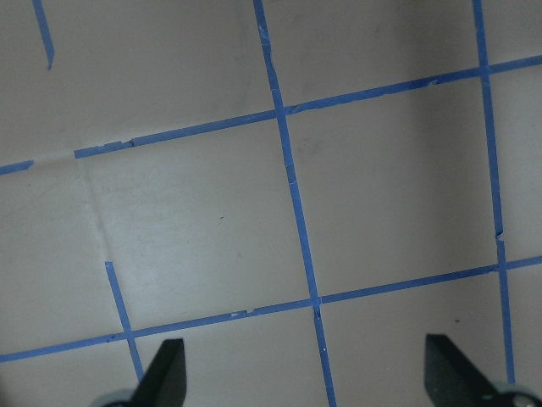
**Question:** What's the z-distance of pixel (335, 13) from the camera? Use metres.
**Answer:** roughly 0.435 metres

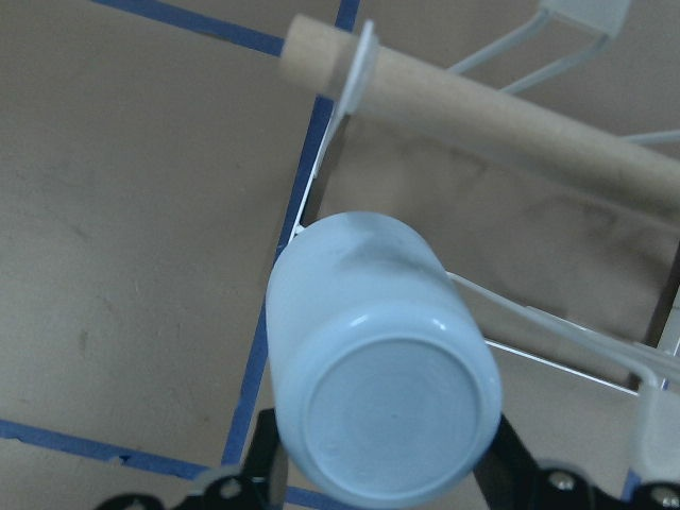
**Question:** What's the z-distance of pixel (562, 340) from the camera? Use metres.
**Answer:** roughly 0.286 metres

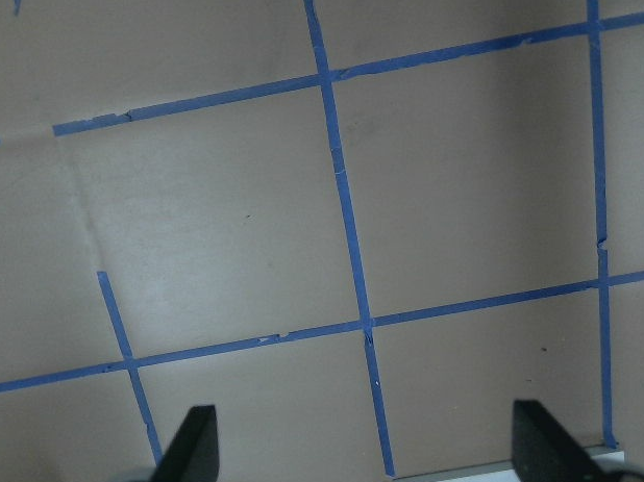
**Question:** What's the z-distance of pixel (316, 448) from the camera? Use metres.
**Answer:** roughly 0.526 metres

